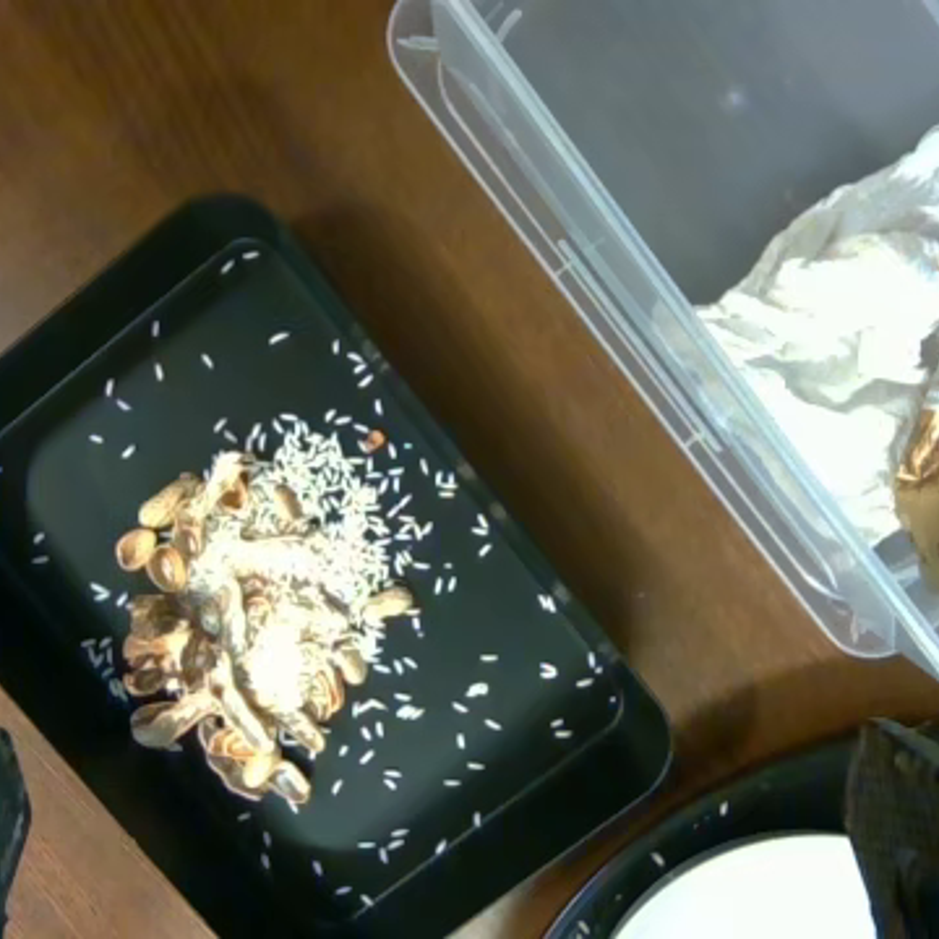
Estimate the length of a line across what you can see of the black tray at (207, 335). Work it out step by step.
Physical size ≈ 19.0 cm
Edge pixels: (74, 766), (462, 462)
Size in the image = √((462 - 74)² + (766 - 462)²) = 493 px
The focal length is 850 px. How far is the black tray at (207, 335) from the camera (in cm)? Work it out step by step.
Distance from the camera = focal length × physical size / size in the image = 850 × 19.0 / 493 = 32.8 cm
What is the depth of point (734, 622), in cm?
34.8
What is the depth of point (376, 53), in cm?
32.4
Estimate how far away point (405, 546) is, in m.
0.341
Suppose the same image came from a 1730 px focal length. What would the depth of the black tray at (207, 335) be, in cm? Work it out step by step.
Distance from the camera = focal length × physical size / size in the image = 1730 × 19.0 / 493 = 66.7 cm
